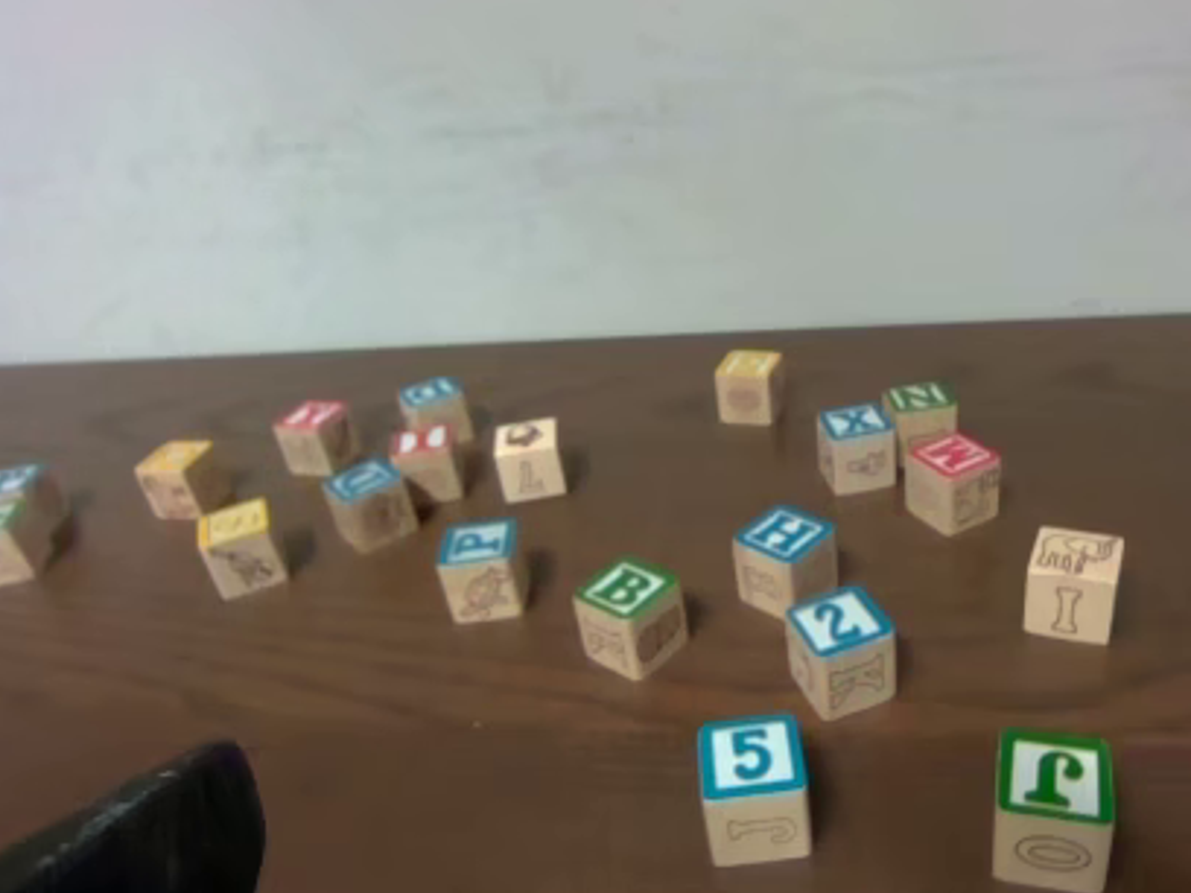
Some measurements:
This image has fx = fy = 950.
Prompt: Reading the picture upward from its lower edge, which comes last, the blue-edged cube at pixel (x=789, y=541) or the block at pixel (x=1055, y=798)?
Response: the blue-edged cube

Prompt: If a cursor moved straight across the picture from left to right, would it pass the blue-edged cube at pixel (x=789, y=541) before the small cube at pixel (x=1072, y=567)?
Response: yes

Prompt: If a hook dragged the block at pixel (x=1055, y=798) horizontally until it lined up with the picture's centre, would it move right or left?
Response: left

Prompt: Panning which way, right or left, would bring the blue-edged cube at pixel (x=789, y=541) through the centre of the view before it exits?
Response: right

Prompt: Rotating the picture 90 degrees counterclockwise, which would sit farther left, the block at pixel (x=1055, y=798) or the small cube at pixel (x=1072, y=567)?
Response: the small cube

